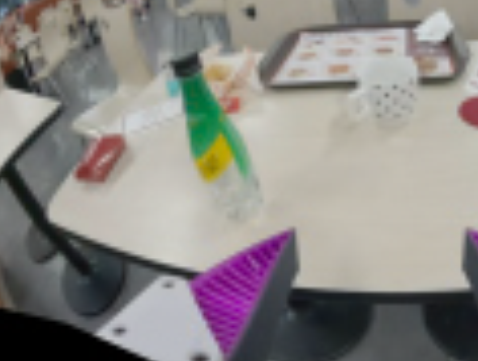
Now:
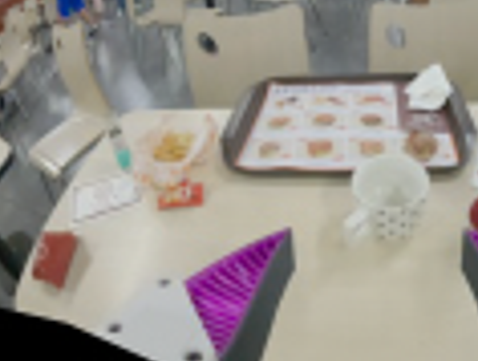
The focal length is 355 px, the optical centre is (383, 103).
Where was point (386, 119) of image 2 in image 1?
[396, 49]
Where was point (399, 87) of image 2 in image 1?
[409, 29]
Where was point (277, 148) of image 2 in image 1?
[304, 71]
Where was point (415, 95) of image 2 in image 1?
[422, 32]
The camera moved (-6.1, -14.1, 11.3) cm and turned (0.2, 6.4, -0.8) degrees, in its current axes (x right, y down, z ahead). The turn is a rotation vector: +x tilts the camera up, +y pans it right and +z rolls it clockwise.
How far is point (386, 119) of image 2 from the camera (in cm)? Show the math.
Match in image 1: (396, 49)
Lens distortion: small
With the camera's turn undone = (396, 49) rotated by (-0.2, -6.4, 0.8) degrees = (357, 50)
Parallax in y = 50 - 119 = -69 px
Pixels from centre = 50 - 103 = -53 px
Depth = (focal length * move down - pixels from centre * move ahead) / parallax = (355 * (-14.1) - (-53) * 11.3) / (-69) = (-5005.5 - (-598.9)) / (-69) = -4406.6 / (-69) = 63.9 cm
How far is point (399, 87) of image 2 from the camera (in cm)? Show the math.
Match in image 1: (409, 29)
Lens distortion: small
With the camera's turn undone = (409, 29) rotated by (-0.2, -6.4, 0.8) degrees = (370, 31)
Parallax in y = 31 - 87 = -56 px
Pixels from centre = 31 - 103 = -72 px
Depth = (focal length * move down - pixels from centre * move ahead) / parallax = (355 * (-14.1) - (-72) * 11.3) / (-56) = (-5005.5 - (-813.6)) / (-56) = -4191.9 / (-56) = 74.9 cm
